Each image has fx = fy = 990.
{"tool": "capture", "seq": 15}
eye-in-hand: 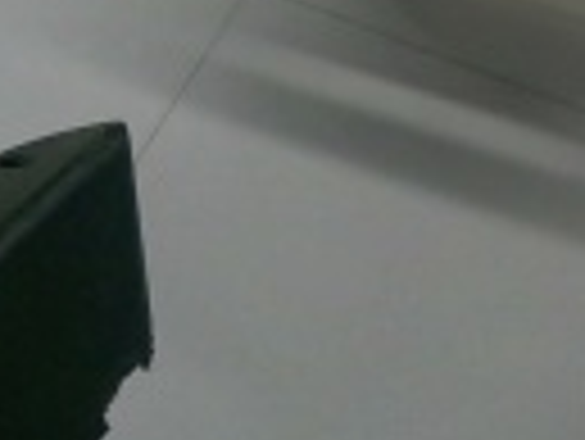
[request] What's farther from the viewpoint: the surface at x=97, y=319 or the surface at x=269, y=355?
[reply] the surface at x=269, y=355
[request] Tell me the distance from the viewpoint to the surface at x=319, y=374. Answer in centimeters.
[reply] about 16.8 cm
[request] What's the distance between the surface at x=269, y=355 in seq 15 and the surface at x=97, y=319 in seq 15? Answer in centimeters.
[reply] about 8.3 cm
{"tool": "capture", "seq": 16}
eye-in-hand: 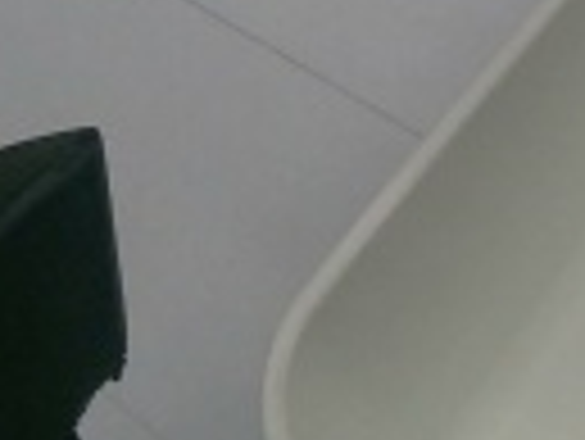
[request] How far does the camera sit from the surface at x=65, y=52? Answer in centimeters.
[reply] about 28.8 cm
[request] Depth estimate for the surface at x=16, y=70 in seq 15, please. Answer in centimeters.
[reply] about 20.2 cm
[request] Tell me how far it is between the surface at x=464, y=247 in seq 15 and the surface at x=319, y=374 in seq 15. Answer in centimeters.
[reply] about 3.2 cm
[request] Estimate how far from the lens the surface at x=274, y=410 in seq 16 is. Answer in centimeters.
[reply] about 12.5 cm
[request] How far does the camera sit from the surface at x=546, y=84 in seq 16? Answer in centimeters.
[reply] about 15.4 cm
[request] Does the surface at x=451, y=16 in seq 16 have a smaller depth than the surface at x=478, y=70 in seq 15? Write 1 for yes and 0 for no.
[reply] 0
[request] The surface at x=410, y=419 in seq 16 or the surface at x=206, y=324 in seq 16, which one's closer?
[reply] the surface at x=410, y=419 in seq 16
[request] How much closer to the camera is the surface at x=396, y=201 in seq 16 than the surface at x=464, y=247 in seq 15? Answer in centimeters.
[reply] 3.6 cm
